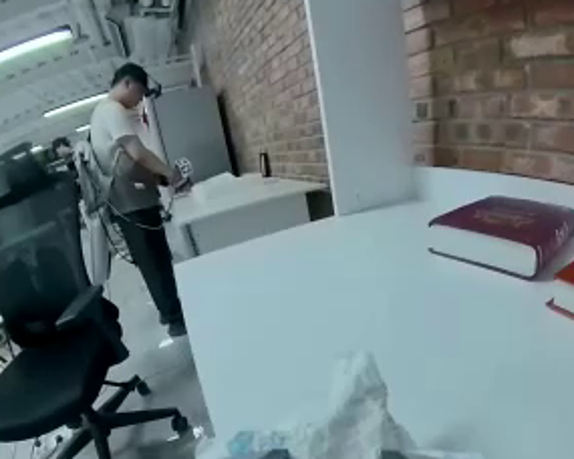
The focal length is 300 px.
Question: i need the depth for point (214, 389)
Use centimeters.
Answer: Around 24.1 centimetres.

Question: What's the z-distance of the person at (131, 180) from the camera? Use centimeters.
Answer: Around 147.1 centimetres.

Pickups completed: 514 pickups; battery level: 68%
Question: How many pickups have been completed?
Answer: 514 pickups have been completed.

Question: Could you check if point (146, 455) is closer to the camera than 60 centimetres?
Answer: No.

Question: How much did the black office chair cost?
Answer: Can't tell from the photo.

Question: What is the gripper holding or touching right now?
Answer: Nothing that can be clearly seen.

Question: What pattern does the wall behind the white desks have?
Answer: The wall has a pattern of brown and reddish bricks laid in rows.

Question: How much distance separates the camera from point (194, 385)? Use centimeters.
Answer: Around 129.2 centimetres.

